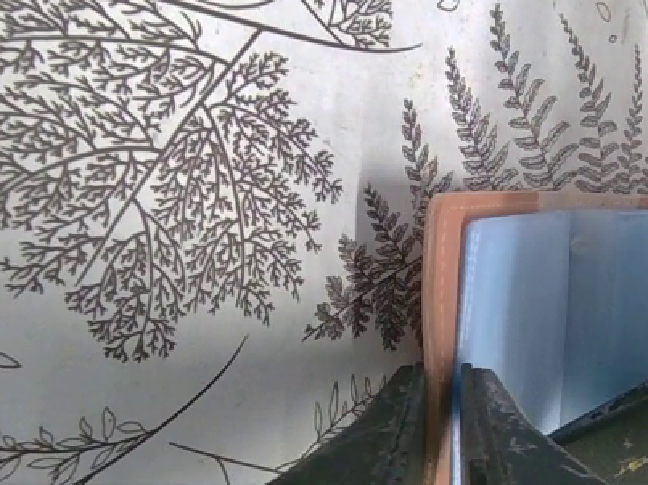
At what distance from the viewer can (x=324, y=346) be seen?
0.468 ft

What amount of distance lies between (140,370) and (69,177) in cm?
3.3

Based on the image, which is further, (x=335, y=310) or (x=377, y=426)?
(x=335, y=310)

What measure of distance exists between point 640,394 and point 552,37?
9.6 cm

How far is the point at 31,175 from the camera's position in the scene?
0.107 m

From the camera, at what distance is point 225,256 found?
127 mm

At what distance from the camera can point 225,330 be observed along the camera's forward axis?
129 millimetres

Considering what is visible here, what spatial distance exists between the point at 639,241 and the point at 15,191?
0.512ft

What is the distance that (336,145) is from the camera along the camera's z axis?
0.457 feet

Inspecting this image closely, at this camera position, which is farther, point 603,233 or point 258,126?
point 603,233

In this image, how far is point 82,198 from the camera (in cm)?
11.1

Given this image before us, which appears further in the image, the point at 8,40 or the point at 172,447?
the point at 172,447

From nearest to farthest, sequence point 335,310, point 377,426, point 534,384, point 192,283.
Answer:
point 377,426 < point 192,283 < point 335,310 < point 534,384

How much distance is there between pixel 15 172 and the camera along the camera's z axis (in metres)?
0.106

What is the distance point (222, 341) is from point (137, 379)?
1.6 cm

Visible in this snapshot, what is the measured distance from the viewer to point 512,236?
0.156 meters

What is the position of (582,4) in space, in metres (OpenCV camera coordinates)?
(0.071, -0.066, 0.186)

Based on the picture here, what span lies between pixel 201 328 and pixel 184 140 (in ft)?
0.105

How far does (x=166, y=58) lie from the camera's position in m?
0.117

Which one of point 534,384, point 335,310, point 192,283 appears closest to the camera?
point 192,283

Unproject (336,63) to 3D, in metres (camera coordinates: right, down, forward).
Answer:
(0.003, -0.034, 0.137)

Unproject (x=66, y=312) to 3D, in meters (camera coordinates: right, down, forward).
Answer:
(-0.038, 0.011, 0.111)

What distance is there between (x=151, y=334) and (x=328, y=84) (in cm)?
5.6
